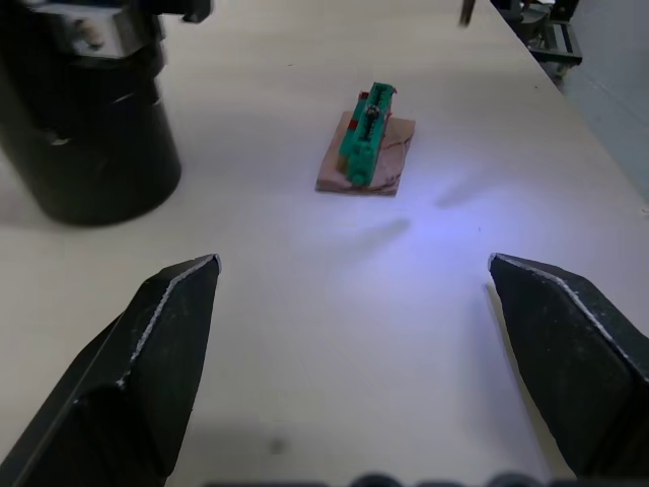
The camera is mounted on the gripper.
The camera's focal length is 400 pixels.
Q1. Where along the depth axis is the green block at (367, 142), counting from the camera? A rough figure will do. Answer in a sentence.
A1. By my estimate, the green block at (367, 142) is 0.13 metres from the camera.

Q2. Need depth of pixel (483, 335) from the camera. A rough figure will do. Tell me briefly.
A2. The camera is separated from pixel (483, 335) by 0.10 metres.

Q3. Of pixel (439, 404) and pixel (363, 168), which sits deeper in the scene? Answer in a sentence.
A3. Given pixel (439, 404) and pixel (363, 168), the farther one from the lens is pixel (363, 168).

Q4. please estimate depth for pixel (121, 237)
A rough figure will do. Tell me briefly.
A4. The camera sees pixel (121, 237) at a depth of 0.12 metres.

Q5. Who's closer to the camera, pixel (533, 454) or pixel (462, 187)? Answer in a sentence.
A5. Between pixel (533, 454) and pixel (462, 187), the one closer to the camera is pixel (533, 454).

